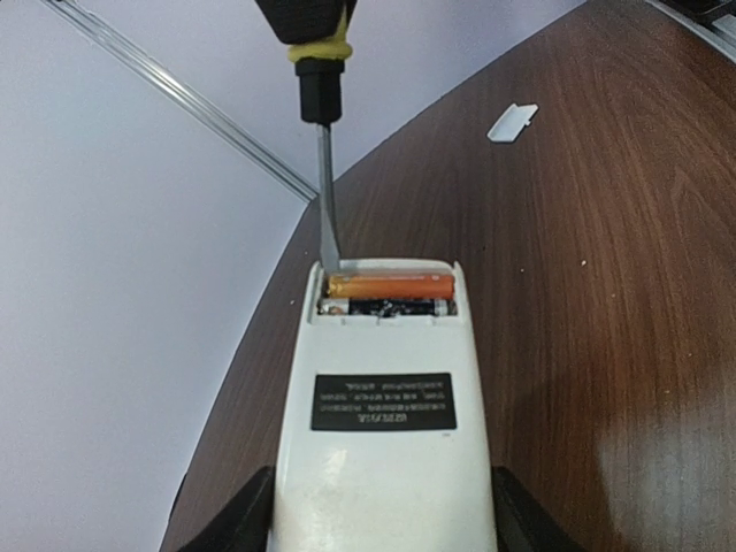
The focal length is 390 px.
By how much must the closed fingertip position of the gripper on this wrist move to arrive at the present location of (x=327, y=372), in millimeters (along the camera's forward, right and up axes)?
(10, -15, 30)

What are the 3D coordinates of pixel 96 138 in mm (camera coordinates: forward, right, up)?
(565, -534, 282)

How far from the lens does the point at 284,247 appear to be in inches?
31.16

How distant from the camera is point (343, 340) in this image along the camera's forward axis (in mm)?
111

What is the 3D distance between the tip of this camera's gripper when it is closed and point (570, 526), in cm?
8.9

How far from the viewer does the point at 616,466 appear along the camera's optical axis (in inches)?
4.77

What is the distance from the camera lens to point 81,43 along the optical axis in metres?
0.565

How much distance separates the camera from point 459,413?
0.307ft

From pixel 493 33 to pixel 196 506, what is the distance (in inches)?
30.56

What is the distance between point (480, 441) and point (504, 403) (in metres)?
0.104

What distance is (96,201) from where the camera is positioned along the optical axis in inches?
21.37

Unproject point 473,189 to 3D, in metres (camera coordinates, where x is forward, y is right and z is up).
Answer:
(0.327, 0.084, 0.086)

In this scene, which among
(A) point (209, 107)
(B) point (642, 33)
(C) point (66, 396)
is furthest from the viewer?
(A) point (209, 107)

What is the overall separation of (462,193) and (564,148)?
0.337ft

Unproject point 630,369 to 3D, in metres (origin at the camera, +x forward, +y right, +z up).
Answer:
(0.140, 0.108, -0.035)

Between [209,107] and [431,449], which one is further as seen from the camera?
[209,107]

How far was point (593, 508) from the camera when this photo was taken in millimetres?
117

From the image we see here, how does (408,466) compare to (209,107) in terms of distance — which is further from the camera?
(209,107)

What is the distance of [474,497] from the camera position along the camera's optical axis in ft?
0.257

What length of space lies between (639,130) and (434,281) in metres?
0.200

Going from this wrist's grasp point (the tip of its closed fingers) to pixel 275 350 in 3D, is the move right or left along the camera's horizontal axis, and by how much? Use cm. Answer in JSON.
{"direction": "left", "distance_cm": 12.8}

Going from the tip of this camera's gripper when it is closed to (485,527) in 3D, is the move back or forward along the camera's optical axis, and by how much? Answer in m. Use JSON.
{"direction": "back", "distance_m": 0.020}

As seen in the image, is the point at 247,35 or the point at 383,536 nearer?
the point at 383,536

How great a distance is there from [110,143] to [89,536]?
674 mm

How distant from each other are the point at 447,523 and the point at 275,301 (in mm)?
537

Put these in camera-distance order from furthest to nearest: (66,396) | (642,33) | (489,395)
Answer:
(66,396) → (642,33) → (489,395)

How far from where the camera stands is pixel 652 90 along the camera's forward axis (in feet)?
0.690
